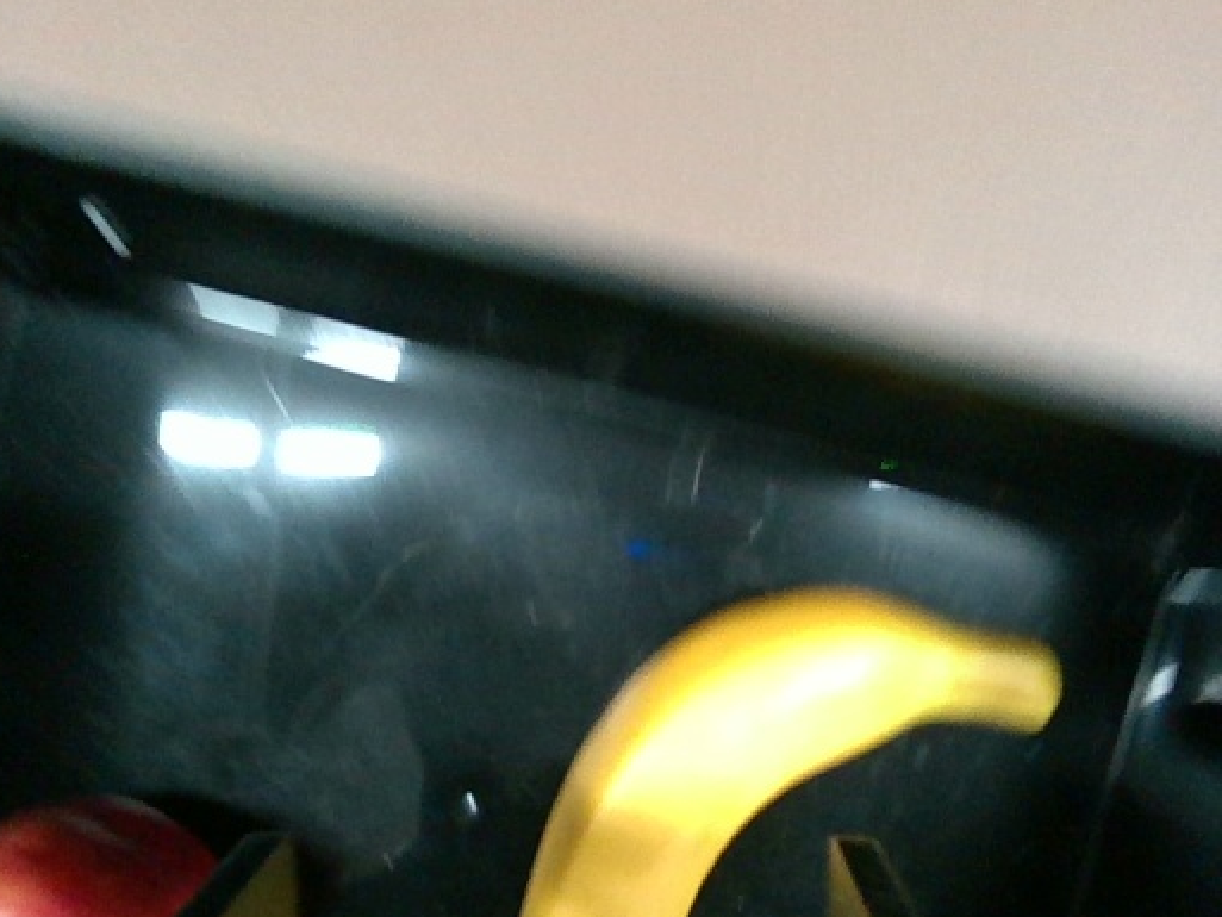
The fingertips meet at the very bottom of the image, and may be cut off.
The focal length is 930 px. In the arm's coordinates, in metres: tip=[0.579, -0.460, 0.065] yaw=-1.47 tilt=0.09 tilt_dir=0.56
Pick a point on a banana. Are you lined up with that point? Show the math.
Banana: at (684, 796)
Where the gripper would land: (576, 842)
Offset right in the picture ≈ 0.022 m
Offset up in the picture ≈ 0.010 m
Picture right, in the arm's axes = (cos(yaw), sin(yaw)) = (cos(-1.47), sin(-1.47)) = (0.101, -0.995)
Picture up, in the arm's axes = (-sin(yaw), cos(yaw)) = (0.995, 0.101)
Move = offset right × picture right + offset up × picture up = 0.022 × (0.101, -0.995) + 0.010 × (0.995, 0.101) = (0.012, -0.021) m
Goal = tip + move = (0.579, -0.460) + (0.012, -0.021) = (0.591, -0.481) m
Length of the move = √(0.012² + (-0.021)²) = 0.024 m
Lined up (within 0.02 m)? 0.024 ≥ 0.02, so no
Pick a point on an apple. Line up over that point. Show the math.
Apple: at (15, 903)
Where the gripper would land: (576, 842)
Offset right in the picture ≈ -0.109 m
Offset up in the picture ≈ -0.006 m
Picture right, in the arm's axes = (cos(yaw), sin(yaw)) = (cos(-1.47), sin(-1.47)) = (0.101, -0.995)
Picture up, in the arm's axes = (-sin(yaw), cos(yaw)) = (0.995, 0.101)
Move = offset right × picture right + offset up × picture up = -0.109 × (0.101, -0.995) + (-0.006) × (0.995, 0.101) = (-0.017, 0.108) m
Goal = tip + move = (0.579, -0.460) + (-0.017, 0.108) = (0.562, -0.352) m
Length of the move = √((-0.017)² + 0.108²) = 0.109 m
Lined up already (within 0.02 m)? 0.109 ≥ 0.02, so no
